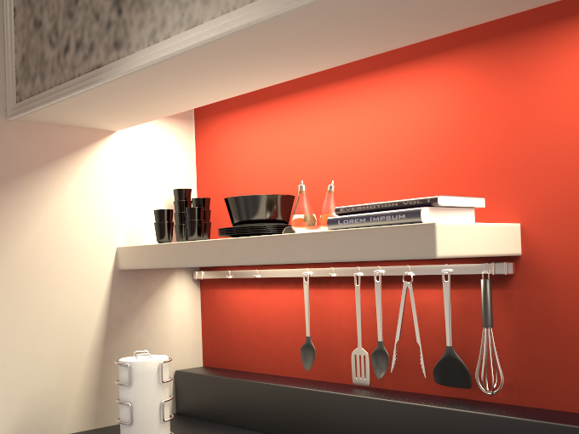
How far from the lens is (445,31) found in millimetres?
1714

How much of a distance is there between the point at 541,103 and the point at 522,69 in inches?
4.3

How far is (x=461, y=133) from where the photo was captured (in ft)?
6.95

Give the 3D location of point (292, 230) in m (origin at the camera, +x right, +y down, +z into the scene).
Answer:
(0.01, 0.04, 2.28)

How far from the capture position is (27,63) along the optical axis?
7.79 feet

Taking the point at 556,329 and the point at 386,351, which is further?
the point at 386,351

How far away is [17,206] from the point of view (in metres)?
2.45

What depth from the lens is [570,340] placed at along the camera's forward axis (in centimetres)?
188

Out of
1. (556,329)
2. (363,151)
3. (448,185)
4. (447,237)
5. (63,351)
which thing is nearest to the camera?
(447,237)

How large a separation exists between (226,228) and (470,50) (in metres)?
0.89

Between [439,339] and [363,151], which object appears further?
[363,151]

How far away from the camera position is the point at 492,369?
1957 millimetres

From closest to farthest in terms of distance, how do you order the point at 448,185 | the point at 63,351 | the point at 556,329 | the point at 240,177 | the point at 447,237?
the point at 447,237, the point at 556,329, the point at 448,185, the point at 63,351, the point at 240,177

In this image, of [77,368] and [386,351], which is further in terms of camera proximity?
[77,368]

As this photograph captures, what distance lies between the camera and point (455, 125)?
6.99 feet

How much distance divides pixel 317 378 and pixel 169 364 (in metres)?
0.64

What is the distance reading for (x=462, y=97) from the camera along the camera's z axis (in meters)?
2.12

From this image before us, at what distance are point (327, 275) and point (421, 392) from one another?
18.6 inches

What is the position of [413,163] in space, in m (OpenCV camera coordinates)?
(0.36, -0.15, 2.23)

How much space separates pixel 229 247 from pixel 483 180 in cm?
75

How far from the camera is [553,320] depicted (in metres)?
1.91

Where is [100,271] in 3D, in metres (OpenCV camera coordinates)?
(-0.67, 0.19, 2.65)

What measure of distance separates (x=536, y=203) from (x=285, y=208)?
2.56 feet
